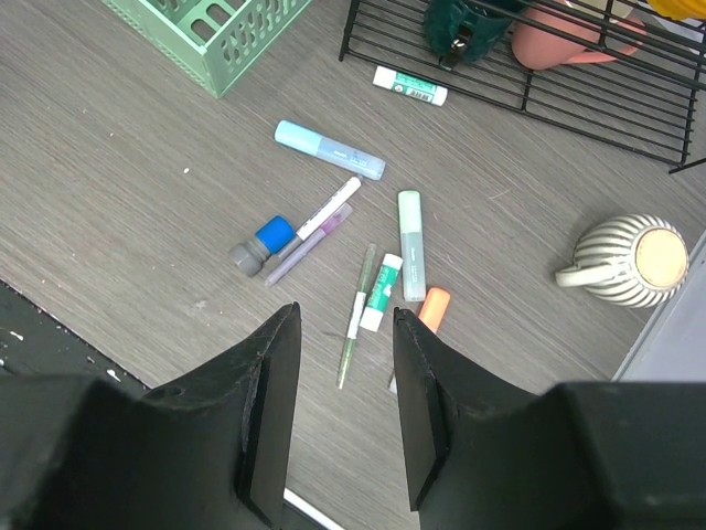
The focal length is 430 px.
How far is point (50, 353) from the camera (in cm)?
40.8
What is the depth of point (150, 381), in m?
0.42
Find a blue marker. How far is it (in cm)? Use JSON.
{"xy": [290, 135], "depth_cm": 43.9}
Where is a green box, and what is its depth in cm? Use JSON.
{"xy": [214, 39], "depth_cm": 36.0}
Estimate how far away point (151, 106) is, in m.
0.44
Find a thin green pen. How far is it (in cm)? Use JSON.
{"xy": [364, 282], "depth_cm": 45.3}
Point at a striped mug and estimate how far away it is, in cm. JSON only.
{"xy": [631, 260], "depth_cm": 42.5}
